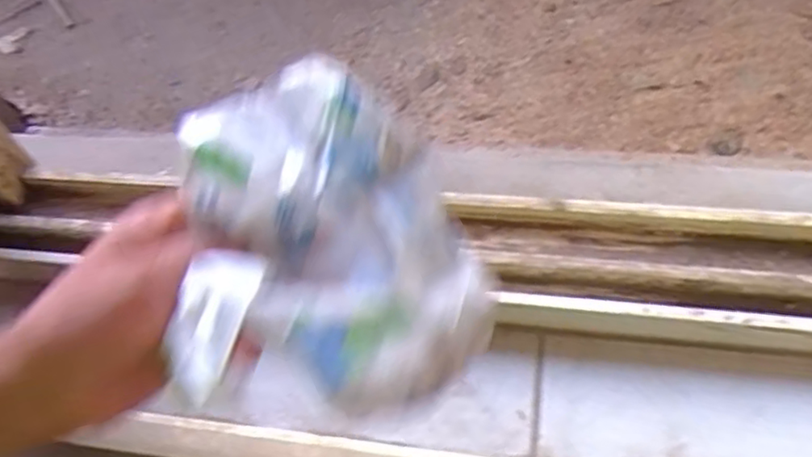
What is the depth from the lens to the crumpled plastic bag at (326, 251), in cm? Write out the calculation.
Opposite edges: (263, 84), (418, 399)
Real size parallel to the image plane ≈ 16.4 cm
Size in pixels = √((418 − 263)² + (399 − 84)²) = 351 px
Focal length ≈ 640 px
Depth = focal length × real size / size in pixels = 640 × 16.4 / 351 = 29.9 cm
